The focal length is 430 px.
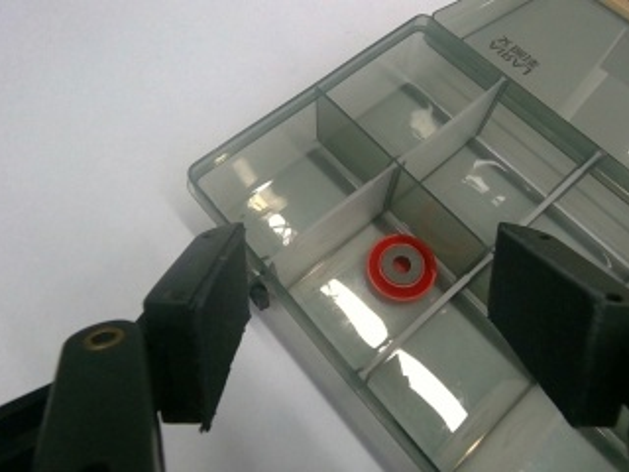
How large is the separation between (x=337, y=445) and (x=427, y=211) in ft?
0.315

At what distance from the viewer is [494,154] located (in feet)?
0.681

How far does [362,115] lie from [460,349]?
12.3cm

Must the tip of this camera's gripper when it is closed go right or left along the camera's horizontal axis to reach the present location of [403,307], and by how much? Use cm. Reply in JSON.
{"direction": "right", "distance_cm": 2.5}

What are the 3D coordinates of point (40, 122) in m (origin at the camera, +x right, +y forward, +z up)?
(-0.140, 0.221, 0.058)

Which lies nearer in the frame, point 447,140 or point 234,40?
point 447,140

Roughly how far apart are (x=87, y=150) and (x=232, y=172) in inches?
3.49

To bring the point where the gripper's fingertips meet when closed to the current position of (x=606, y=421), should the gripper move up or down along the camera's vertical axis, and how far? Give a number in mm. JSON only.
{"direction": "down", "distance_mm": 25}

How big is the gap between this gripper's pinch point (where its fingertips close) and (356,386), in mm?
47

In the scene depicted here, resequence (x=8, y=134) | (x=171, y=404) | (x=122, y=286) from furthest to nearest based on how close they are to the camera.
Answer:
(x=8, y=134)
(x=122, y=286)
(x=171, y=404)

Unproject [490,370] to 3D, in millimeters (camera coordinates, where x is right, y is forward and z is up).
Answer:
(71, 170, -54)

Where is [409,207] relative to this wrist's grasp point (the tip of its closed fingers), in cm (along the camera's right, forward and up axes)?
(2.7, 6.4, 1.8)

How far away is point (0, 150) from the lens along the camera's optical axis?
0.707 ft

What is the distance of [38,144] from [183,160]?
7.4 centimetres

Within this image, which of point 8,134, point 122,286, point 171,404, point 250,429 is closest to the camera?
point 171,404

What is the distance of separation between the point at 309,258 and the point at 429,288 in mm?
51

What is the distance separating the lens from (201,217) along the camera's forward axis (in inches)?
7.87

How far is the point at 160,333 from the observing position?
0.227 feet

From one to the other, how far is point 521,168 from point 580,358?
0.157 metres

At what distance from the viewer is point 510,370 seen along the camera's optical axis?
0.169 meters

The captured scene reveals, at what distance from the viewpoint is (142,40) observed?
242mm

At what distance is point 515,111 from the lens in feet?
0.609

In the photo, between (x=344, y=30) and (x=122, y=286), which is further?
(x=344, y=30)

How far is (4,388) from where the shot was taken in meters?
0.173

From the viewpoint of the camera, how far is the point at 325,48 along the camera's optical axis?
237mm

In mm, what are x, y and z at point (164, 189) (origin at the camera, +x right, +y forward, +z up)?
(-71, 206, 22)

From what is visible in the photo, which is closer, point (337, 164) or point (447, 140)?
point (447, 140)
